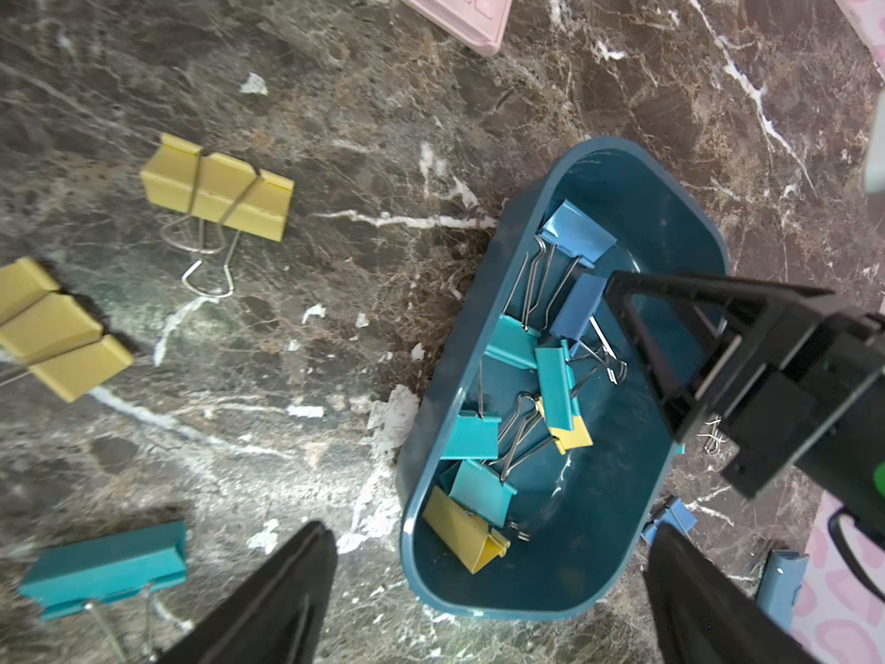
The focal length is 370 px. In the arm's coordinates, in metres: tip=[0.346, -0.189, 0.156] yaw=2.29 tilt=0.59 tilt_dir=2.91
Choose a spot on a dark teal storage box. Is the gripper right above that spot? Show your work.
Dark teal storage box: at (587, 494)
Spot straight below the gripper: (373, 393)
Gap right in the image ≈ 0.140 m
Gap up in the image ≈ -0.083 m
Image right, in the arm's axes = (cos(yaw), sin(yaw)) = (cos(2.29), sin(2.29)) = (-0.659, 0.752)
Image up, in the arm's axes = (-sin(yaw), cos(yaw)) = (-0.752, -0.659)
Move = gap right × image right + gap up × image up = 0.140 × (-0.659, 0.752) + (-0.083) × (-0.752, -0.659) = (-0.030, 0.160) m
Target = tip + move = (0.346, -0.189) + (-0.030, 0.160) = (0.316, -0.029) m
Distance to move = √((-0.030)² + 0.160²) = 0.163 m
Lined up (within 0.02 m)? 0.163 ≥ 0.02, so no
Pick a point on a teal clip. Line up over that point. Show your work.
Teal clip: at (108, 568)
Spot straight below the gripper: (373, 393)
Gap right in the image ≈ -0.117 m
Gap up in the image ≈ -0.055 m
Image right, in the arm's axes = (cos(yaw), sin(yaw)) = (cos(2.29), sin(2.29)) = (-0.659, 0.752)
Image up, in the arm's axes = (-sin(yaw), cos(yaw)) = (-0.752, -0.659)
Move = gap right × image right + gap up × image up = -0.117 × (-0.659, 0.752) + (-0.055) × (-0.752, -0.659) = (0.118, -0.052) m
Target = tip + move = (0.346, -0.189) + (0.118, -0.052) = (0.464, -0.241) m
Distance to move = √(0.118² + (-0.052)²) = 0.129 m
Lined up before the move (within 0.02 m)? 0.129 ≥ 0.02, so no
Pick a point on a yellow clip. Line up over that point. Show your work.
Yellow clip: at (170, 171)
Spot straight below the gripper: (373, 393)
Gap right in the image ≈ -0.079 m
Gap up in the image ≈ 0.102 m
Image right, in the arm's axes = (cos(yaw), sin(yaw)) = (cos(2.29), sin(2.29)) = (-0.659, 0.752)
Image up, in the arm's axes = (-sin(yaw), cos(yaw)) = (-0.752, -0.659)
Move = gap right × image right + gap up × image up = -0.079 × (-0.659, 0.752) + 0.102 × (-0.752, -0.659) = (-0.025, -0.127) m
Target = tip + move = (0.346, -0.189) + (-0.025, -0.127) = (0.321, -0.316) m
Distance to move = √((-0.025)² + (-0.127)²) = 0.129 m
Lined up before the move (within 0.02 m)? 0.129 ≥ 0.02, so no
